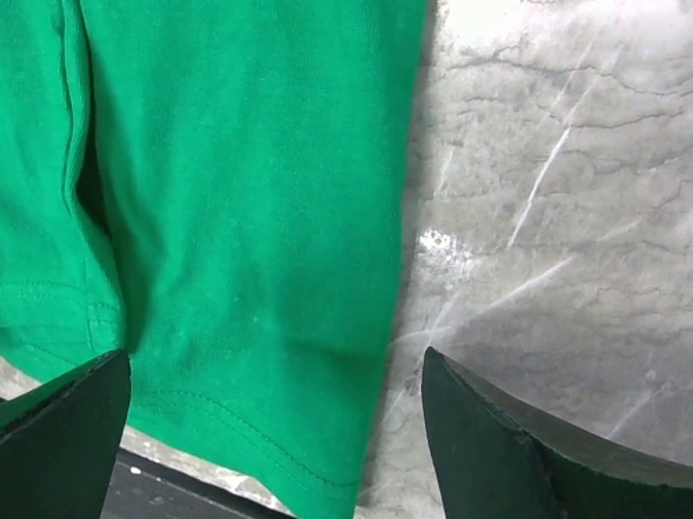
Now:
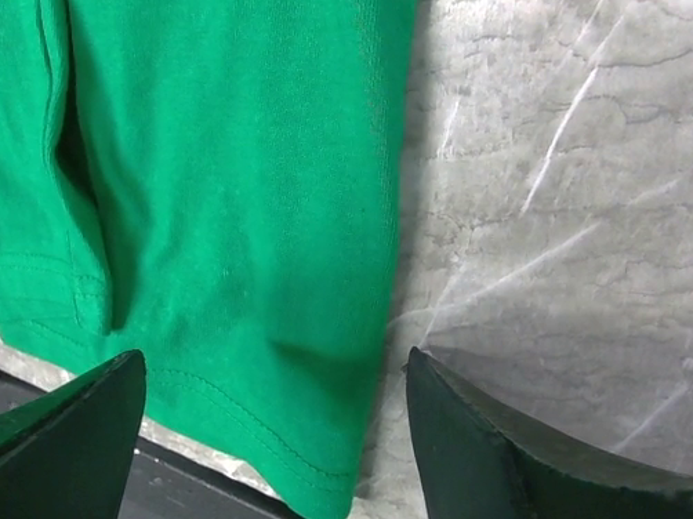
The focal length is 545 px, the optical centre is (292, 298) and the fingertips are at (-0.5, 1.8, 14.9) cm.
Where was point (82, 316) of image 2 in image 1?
[95, 341]
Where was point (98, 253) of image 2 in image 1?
[113, 282]
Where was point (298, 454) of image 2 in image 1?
[305, 466]
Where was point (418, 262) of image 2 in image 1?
[417, 290]
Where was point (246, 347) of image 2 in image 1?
[254, 367]
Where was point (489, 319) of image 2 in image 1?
[480, 339]
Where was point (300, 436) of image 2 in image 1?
[307, 450]
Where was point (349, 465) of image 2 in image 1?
[354, 475]
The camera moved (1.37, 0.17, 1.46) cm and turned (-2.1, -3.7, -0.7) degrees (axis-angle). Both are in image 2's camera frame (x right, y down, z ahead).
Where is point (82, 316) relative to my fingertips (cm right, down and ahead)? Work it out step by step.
Same point in image 1: (95, 341)
Lens distortion: small
Without the rotation = (95, 341) rotated by (2.1, 3.7, 0.7) degrees = (134, 318)
Parallax in x = 134 - 82 = 52 px
Pixels from centre = 134 - 292 = -158 px
Depth = (focal length · move right - pixels from centre · move ahead) / parallax = (545 · 1.37 - (-158) · 1.46) / 52 = (746.65 - (-230.68)) / 52 = 977.33 / 52 = 18.8 cm
Right of the camera = (x - centre x) · depth / focal length = (82 - 292) · 18.8 / 545 = -7.2 cm
Down from the camera = (y - centre y) · depth / focal length = (316 - 298) · 18.8 / 545 = 0.6 cm
Offset = (right, down, depth) - fingertips = (-7.2, 0.6, 18.8) - (-0.5, 1.8, 14.9) = (-6.7, -1.2, 3.9) cm
Is that point where the fingertips would close? no
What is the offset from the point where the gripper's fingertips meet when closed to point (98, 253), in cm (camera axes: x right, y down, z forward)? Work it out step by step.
Same point in image 1: (113, 282)
Lens distortion: small
Without the rotation = (113, 282) rotated by (2.1, 3.7, 0.7) degrees = (151, 261)
Parallax in x = 151 - 98 = 53 px
Pixels from centre = 151 - 292 = -141 px
Depth = (focal length · move right - pixels from centre · move ahead) / parallax = (545 · 1.37 - (-141) · 1.46) / 53 = (746.65 - (-205.86)) / 53 = 952.51 / 53 = 18.0 cm
Right of the camera = (x - centre x) · depth / focal length = (98 - 292) · 18.0 / 545 = -6.4 cm
Down from the camera = (y - centre y) · depth / focal length = (253 - 298) · 18.0 / 545 = -1.5 cm
Offset = (right, down, depth) - fingertips = (-6.4, -1.5, 18.0) - (-0.5, 1.8, 14.9) = (-5.9, -3.3, 3.1) cm
Is that point where the fingertips would close? no
